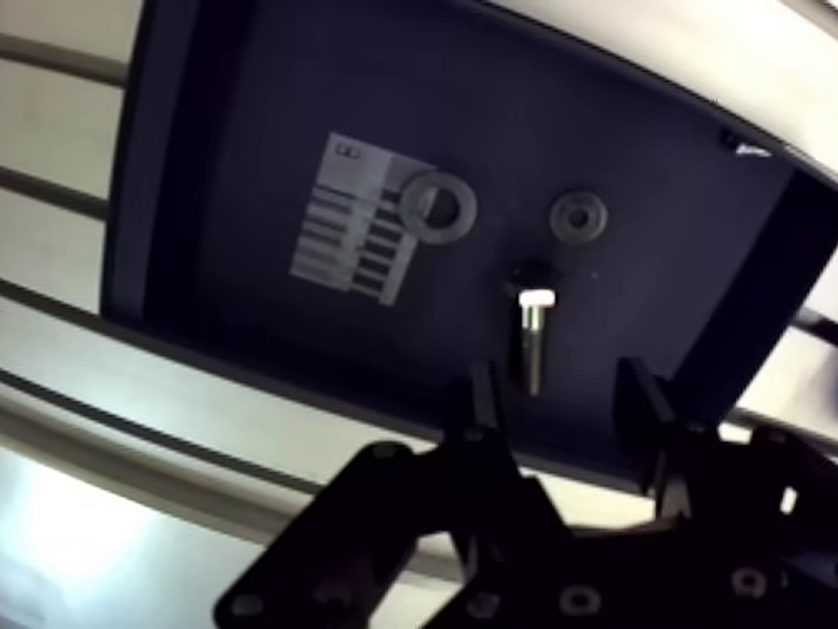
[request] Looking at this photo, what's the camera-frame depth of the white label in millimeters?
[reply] 199
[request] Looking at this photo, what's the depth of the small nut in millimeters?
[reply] 195
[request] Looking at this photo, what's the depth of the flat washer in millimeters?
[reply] 192
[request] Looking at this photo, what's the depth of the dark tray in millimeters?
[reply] 190
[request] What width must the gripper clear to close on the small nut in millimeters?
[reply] 18
